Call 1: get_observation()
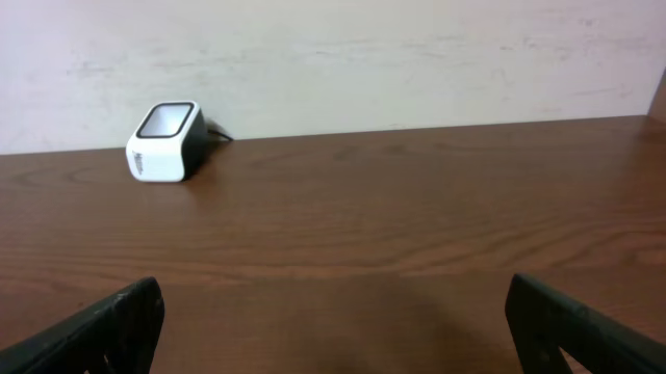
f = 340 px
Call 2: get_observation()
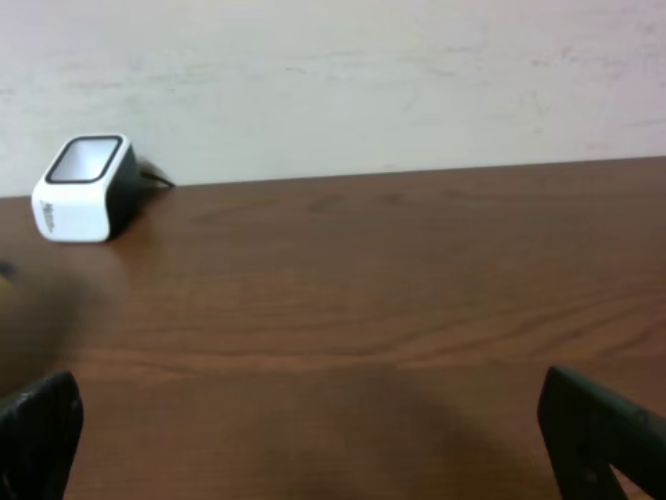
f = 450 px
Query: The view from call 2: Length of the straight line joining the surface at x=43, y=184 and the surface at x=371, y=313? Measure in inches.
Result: 14.8 inches
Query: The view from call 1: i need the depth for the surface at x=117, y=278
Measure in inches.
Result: 13.2 inches
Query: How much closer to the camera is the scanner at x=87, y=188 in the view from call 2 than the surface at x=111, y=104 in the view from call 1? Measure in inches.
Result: 5.0 inches
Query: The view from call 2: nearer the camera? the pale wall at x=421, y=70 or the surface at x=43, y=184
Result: the surface at x=43, y=184
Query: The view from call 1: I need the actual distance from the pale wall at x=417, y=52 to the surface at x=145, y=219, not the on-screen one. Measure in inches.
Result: 18.3 inches
